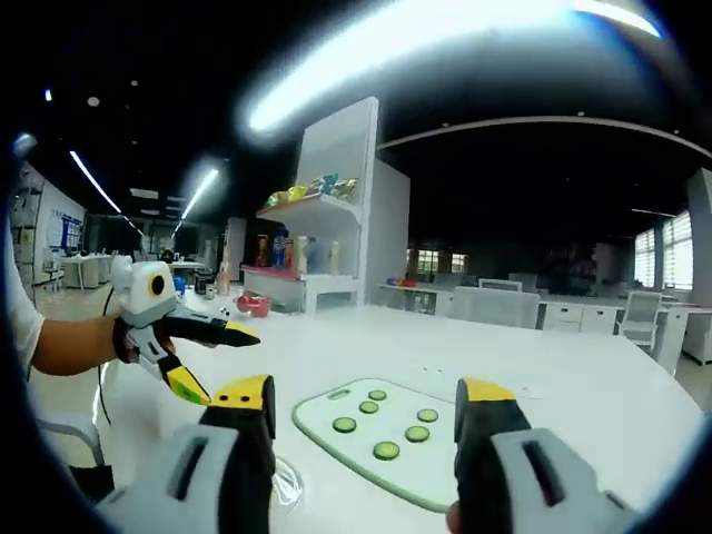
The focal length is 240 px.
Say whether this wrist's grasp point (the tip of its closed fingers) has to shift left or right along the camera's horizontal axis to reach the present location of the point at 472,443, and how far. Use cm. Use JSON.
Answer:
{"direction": "right", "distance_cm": 2.4}

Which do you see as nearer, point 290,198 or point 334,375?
point 334,375

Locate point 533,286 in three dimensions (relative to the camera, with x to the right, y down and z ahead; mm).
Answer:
(2219, 256, 2595)

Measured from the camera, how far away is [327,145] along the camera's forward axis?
1.459 m

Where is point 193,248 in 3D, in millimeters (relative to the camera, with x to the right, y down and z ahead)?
(-4771, -511, 5087)

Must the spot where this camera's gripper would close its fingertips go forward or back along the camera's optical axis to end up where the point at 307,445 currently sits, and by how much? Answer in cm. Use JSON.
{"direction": "forward", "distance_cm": 9.2}

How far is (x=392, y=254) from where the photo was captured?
11.382ft

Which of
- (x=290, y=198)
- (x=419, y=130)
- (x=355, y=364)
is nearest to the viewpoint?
(x=355, y=364)

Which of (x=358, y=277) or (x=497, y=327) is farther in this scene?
(x=358, y=277)

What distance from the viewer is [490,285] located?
1.982 meters

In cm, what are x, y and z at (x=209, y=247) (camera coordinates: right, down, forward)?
(-426.6, -53.5, 527.2)

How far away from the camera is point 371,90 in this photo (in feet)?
6.820

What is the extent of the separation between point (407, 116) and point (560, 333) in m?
2.777

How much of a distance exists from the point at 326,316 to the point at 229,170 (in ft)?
14.350

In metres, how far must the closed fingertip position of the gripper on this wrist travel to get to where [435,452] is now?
0.199

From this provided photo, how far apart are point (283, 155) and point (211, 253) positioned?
3.689 meters

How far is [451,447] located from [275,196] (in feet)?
5.136

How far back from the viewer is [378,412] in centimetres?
30.4

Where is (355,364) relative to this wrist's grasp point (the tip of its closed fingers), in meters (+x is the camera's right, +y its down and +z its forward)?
(-0.040, 0.164, 0.372)

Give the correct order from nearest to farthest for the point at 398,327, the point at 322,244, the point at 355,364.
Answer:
the point at 355,364
the point at 398,327
the point at 322,244

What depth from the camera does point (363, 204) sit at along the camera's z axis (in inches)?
48.80

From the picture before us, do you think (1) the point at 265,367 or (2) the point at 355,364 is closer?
(1) the point at 265,367

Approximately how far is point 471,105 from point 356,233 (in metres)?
2.185

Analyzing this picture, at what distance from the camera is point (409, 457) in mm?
203

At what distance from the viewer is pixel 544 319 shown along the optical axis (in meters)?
1.691

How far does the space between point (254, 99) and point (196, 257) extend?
4.735m

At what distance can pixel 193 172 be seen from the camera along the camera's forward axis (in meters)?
3.608
